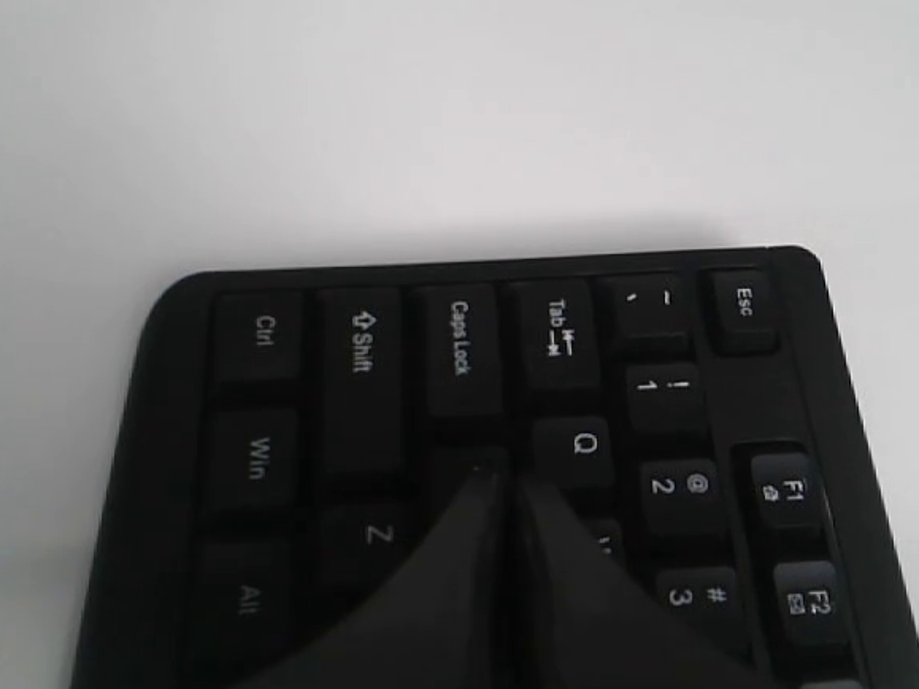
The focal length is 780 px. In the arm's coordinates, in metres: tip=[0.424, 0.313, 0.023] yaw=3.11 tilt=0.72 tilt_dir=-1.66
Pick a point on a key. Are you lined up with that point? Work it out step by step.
Key: pixel (362, 318)
Going straight down, the gripper lands at: (492, 584)
Gap right in the picture ≈ -0.027 m
Gap up in the picture ≈ 0.048 m
Picture right, in the arm's axes = (cos(yaw), sin(yaw)) = (cos(3.11), sin(3.11)) = (-1.000, 0.032)
Picture up, in the arm's axes = (-sin(yaw), cos(yaw)) = (-0.032, -1.000)
Move = gap right × picture right + gap up × picture up = -0.027 × (-1.000, 0.032) + 0.048 × (-0.032, -1.000) = (0.025, -0.049) m
New position = tip + move = (0.424, 0.313) + (0.025, -0.049) = (0.449, 0.264) m
Length of the move = √(0.025² + (-0.049)²) = 0.055 m
Lined up (within 0.02 m)? 0.055 ≥ 0.02, so no
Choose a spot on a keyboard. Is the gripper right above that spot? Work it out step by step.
Keyboard: pixel (313, 411)
Going straight down, the gripper lands at: (492, 584)
Gap right in the picture ≈ -0.035 m
Gap up in the picture ≈ 0.029 m
Picture right, in the arm's axes = (cos(yaw), sin(yaw)) = (cos(3.11), sin(3.11)) = (-1.000, 0.032)
Picture up, in the arm's axes = (-sin(yaw), cos(yaw)) = (-0.032, -1.000)
Move = gap right × picture right + gap up × picture up = -0.035 × (-1.000, 0.032) + 0.029 × (-0.032, -1.000) = (0.034, -0.030) m
New position = tip + move = (0.424, 0.313) + (0.034, -0.030) = (0.458, 0.283) m
Length of the move = √(0.034² + (-0.030)²) = 0.045 m
Lined up (within 0.02 m)? 0.045 ≥ 0.02, so no
